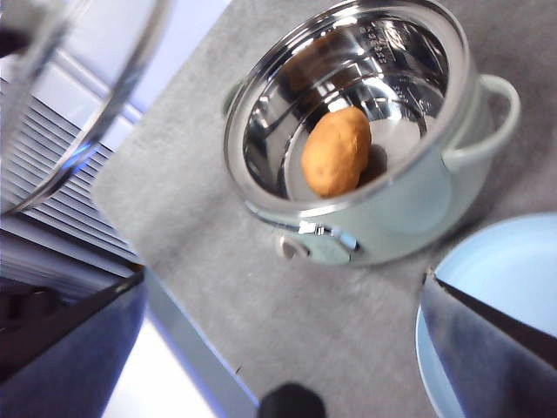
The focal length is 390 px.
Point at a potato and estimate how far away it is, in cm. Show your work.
Location: (337, 151)
Edge pixels: (307, 140), (367, 164)
Size in pixels = √((367 - 307)² + (164 - 140)²) = 65 px
Actual size ≈ 6.4 cm
Depth = focal length × actual size / size in pixels = 390 × 6.4 / 65 = 38.4 cm
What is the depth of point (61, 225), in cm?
143.5
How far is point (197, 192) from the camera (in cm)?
61.1
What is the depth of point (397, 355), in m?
0.359
